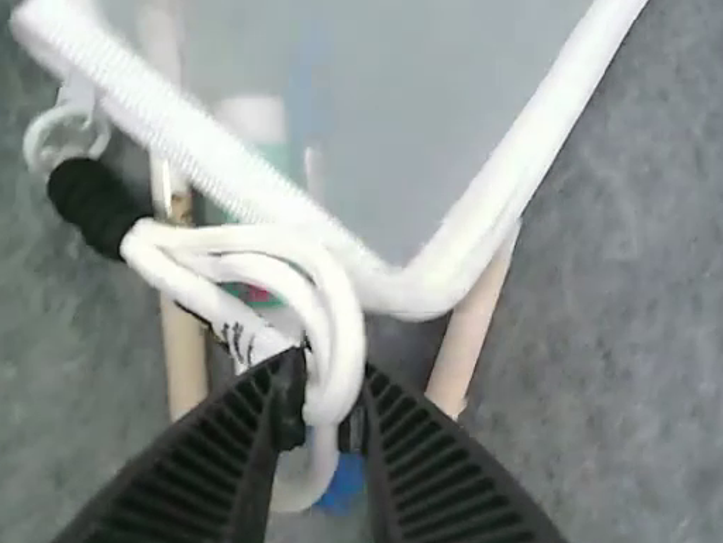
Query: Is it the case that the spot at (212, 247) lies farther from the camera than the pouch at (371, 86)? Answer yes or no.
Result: No.
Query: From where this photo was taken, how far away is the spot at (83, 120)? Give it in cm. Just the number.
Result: 17.3
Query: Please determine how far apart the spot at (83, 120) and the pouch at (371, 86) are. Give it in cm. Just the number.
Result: 8.4
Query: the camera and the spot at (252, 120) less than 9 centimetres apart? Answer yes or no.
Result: No.
